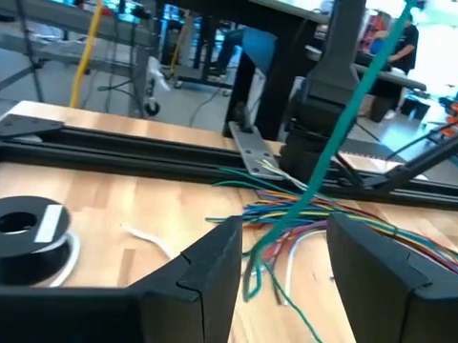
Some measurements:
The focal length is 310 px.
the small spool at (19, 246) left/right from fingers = left: 17 cm
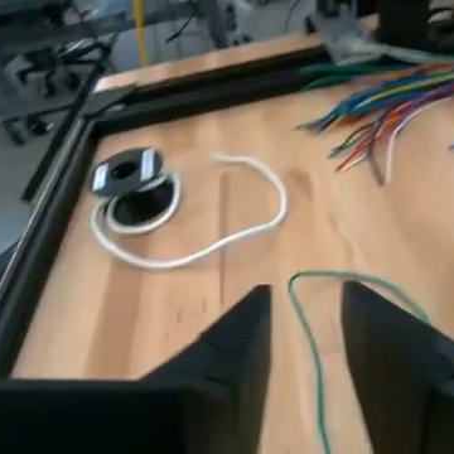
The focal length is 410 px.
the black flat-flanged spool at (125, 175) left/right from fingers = left: 14 cm
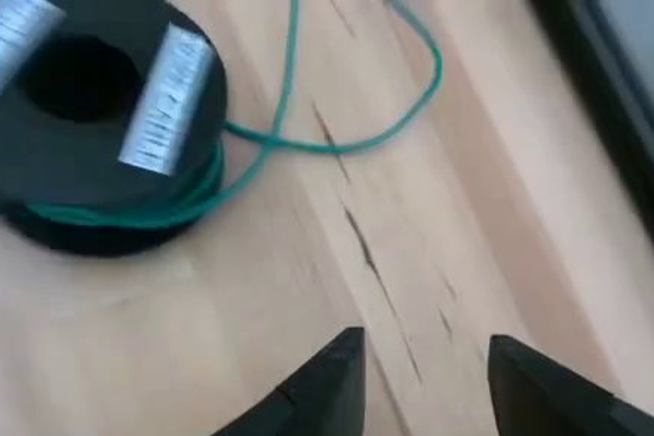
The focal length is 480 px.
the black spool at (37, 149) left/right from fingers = left: 9 cm
